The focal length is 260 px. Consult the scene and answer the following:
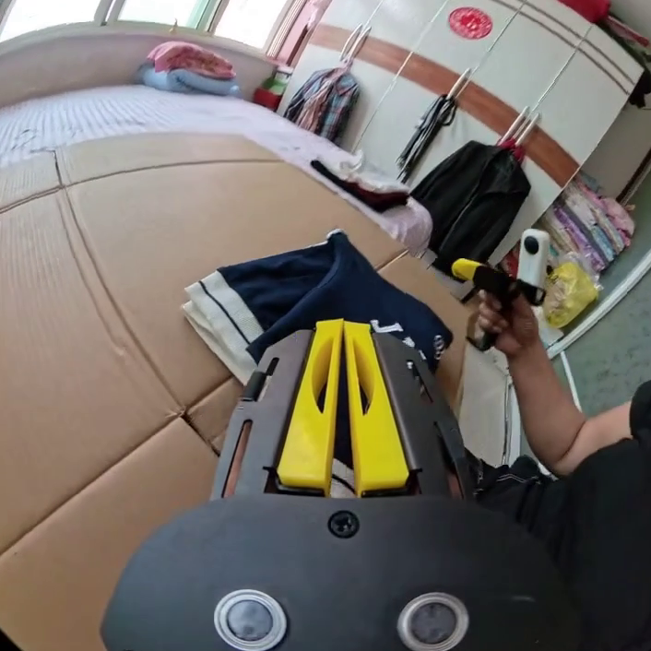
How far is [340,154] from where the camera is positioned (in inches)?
56.37

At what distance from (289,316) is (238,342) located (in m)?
0.071

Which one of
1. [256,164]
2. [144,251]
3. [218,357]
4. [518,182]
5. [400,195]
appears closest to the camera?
[218,357]

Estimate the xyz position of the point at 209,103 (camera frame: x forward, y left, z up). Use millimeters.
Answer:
(1289, 819, 1516)

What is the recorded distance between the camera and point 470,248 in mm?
1852

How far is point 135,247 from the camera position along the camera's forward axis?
351 mm

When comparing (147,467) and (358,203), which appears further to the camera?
(358,203)

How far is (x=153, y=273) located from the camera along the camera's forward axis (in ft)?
1.115

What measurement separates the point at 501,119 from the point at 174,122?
2301 millimetres

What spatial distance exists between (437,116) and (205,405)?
2.519 metres

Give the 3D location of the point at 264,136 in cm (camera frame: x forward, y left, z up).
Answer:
(108.8, 32.0, 94.7)

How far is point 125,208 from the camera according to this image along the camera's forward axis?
39.1 centimetres

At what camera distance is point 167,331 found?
300 millimetres

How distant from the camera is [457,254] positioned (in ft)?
6.253

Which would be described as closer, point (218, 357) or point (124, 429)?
point (124, 429)

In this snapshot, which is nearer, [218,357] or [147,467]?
[147,467]

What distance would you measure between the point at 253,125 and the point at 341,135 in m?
1.361

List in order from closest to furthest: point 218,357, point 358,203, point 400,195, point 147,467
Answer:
point 147,467 < point 218,357 < point 358,203 < point 400,195

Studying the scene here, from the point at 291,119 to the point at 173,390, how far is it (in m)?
2.844

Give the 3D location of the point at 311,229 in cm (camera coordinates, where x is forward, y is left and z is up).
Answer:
(62.6, 3.7, 24.2)

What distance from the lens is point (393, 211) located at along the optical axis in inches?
42.88

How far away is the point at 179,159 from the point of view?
600 mm

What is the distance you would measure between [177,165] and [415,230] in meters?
1.009
